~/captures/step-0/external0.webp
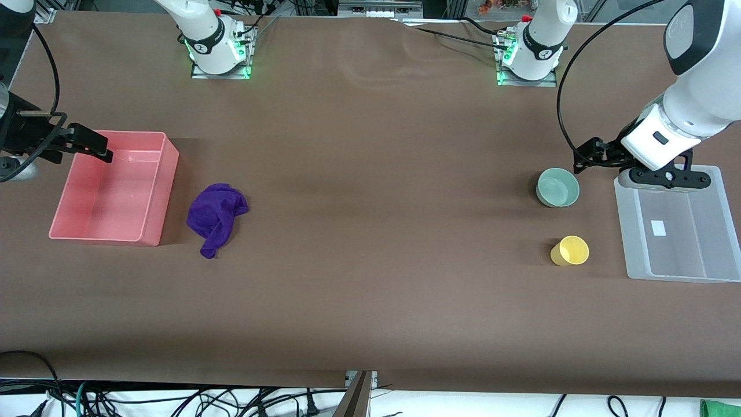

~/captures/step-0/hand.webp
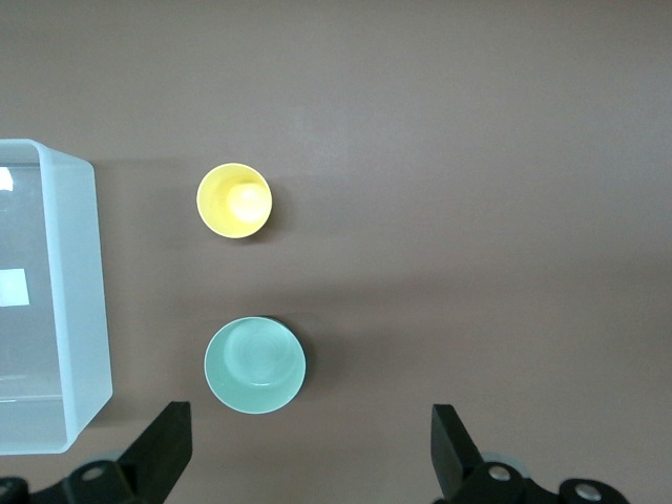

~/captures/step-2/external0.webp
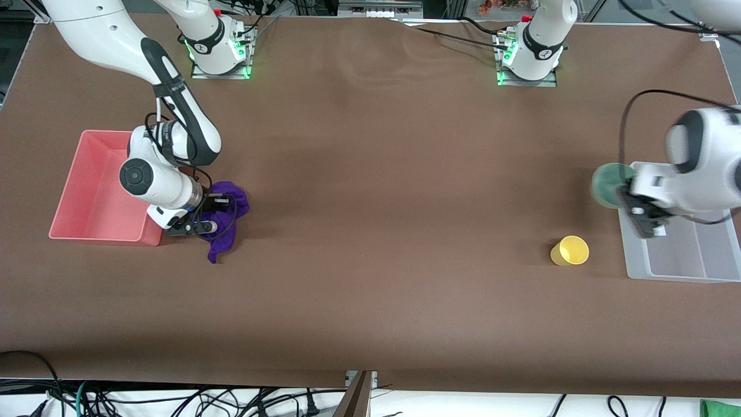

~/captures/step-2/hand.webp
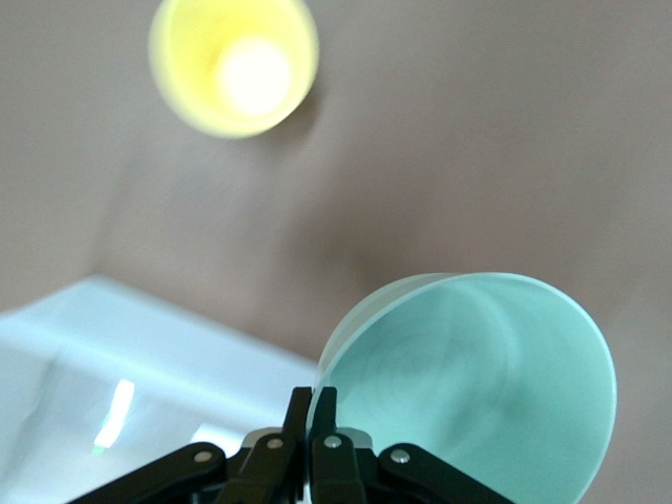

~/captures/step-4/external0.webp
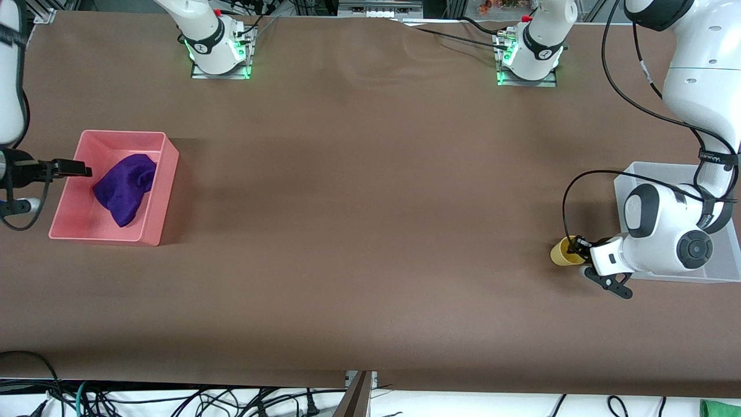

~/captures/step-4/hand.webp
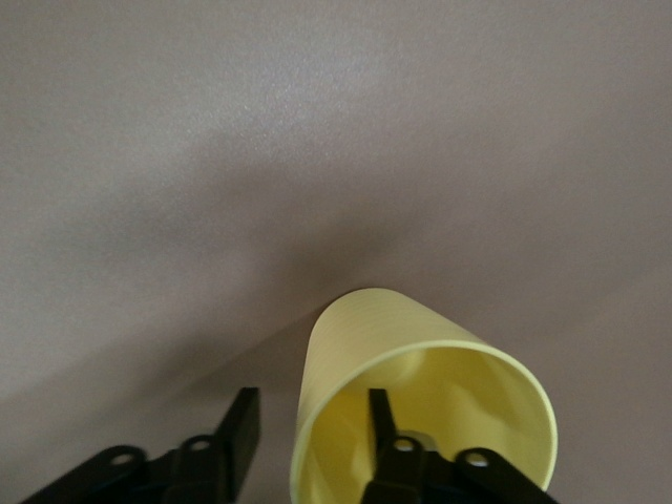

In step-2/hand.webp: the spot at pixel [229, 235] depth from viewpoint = 30.2 cm
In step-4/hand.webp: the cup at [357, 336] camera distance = 13.2 cm
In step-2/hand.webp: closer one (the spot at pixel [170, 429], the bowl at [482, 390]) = The bowl at [482, 390]
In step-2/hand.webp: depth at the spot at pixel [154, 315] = 29.2 cm
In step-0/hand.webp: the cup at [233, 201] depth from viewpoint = 48.7 cm
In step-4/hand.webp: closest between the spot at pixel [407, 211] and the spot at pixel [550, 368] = The spot at pixel [407, 211]
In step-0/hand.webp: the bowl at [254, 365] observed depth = 51.8 cm
